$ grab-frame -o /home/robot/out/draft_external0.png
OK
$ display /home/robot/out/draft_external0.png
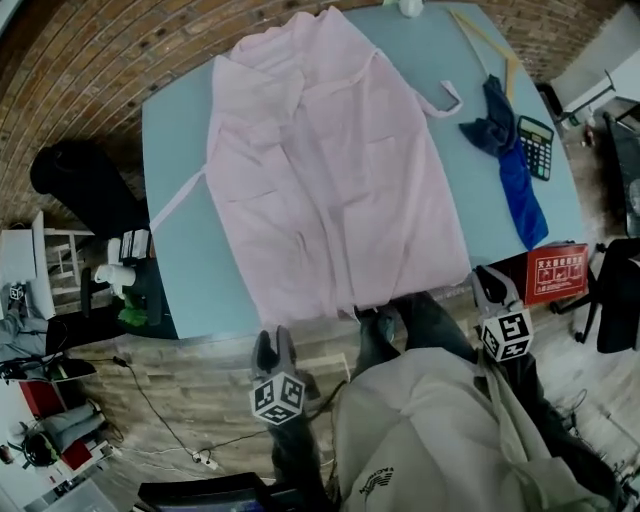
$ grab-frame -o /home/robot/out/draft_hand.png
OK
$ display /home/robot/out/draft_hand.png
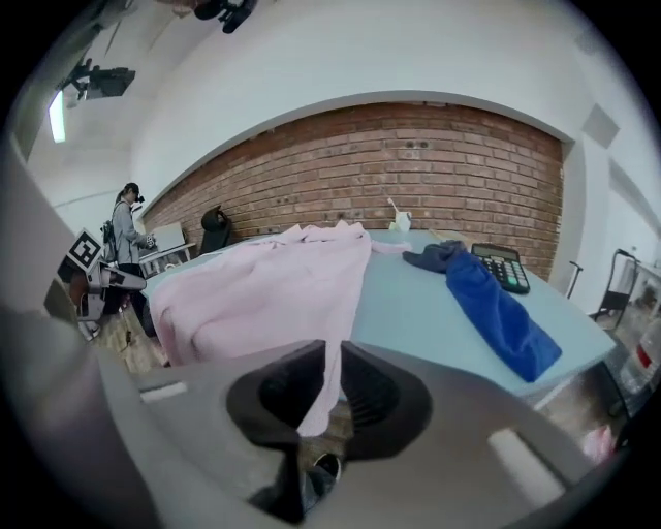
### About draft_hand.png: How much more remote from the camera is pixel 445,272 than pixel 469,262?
0.065 meters

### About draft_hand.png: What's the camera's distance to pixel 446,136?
0.543 meters

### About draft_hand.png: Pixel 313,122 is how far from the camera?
0.696 meters

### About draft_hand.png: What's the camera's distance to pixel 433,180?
0.652 meters

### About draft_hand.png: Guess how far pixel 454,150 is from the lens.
0.557 meters

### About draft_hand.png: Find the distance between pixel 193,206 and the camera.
1.187 meters

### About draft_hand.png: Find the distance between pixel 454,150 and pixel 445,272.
0.763 meters

